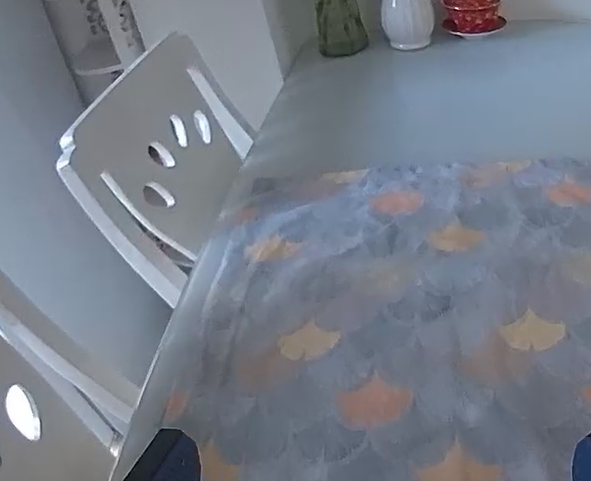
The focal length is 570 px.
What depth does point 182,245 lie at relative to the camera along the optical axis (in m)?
0.722

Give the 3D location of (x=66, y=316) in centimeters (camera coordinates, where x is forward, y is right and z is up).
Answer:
(121.1, -52.7, -16.3)

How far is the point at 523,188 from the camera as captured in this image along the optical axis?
1.902ft

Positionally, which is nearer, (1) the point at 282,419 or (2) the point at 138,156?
(1) the point at 282,419

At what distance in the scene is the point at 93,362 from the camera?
1.862 feet

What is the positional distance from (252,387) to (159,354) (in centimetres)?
11.6

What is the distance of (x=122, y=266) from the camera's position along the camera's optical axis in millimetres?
1414

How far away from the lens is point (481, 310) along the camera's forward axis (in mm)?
464

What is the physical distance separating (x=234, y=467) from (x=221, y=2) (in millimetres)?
750

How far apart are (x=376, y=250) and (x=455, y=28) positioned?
0.578m

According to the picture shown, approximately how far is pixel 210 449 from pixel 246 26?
715 millimetres

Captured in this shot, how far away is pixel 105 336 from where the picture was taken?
1337 mm

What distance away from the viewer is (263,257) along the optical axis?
0.597m

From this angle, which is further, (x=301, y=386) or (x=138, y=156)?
(x=138, y=156)

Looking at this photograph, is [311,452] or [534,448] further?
[311,452]

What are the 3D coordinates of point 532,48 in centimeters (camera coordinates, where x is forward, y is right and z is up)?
(86.3, 39.1, 33.5)

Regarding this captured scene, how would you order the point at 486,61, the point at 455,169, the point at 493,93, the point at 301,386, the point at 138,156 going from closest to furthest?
the point at 301,386 → the point at 455,169 → the point at 138,156 → the point at 493,93 → the point at 486,61

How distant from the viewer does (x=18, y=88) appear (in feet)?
3.491

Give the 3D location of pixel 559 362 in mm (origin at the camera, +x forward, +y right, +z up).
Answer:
(401, 205, -95)

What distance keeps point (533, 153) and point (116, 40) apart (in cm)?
72.0

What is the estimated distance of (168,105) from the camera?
781mm

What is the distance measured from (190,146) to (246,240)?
24.4cm

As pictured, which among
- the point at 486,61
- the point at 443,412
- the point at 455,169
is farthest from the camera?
the point at 486,61
